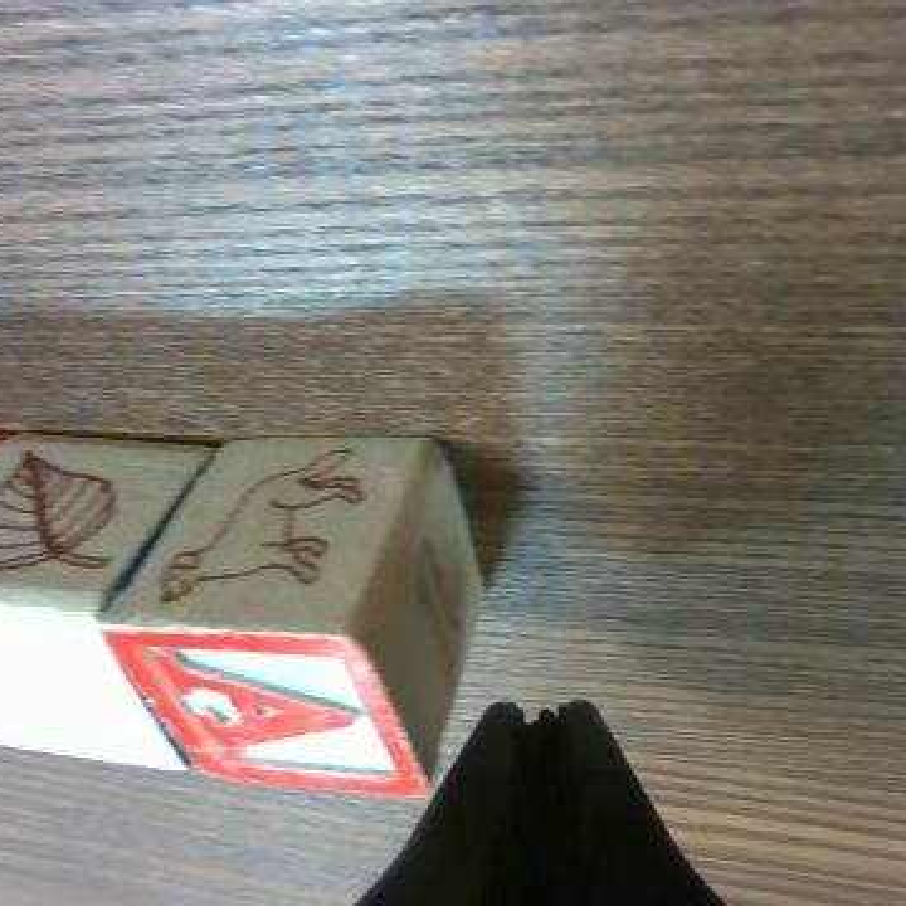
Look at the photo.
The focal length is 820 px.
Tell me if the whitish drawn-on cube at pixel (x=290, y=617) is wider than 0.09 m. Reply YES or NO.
NO
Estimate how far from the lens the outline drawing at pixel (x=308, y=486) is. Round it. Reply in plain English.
In this image, the depth of the outline drawing at pixel (x=308, y=486) is roughly 0.09 m.
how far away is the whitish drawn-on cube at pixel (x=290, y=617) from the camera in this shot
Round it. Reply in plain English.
The scene depth at the whitish drawn-on cube at pixel (x=290, y=617) is 0.08 m.
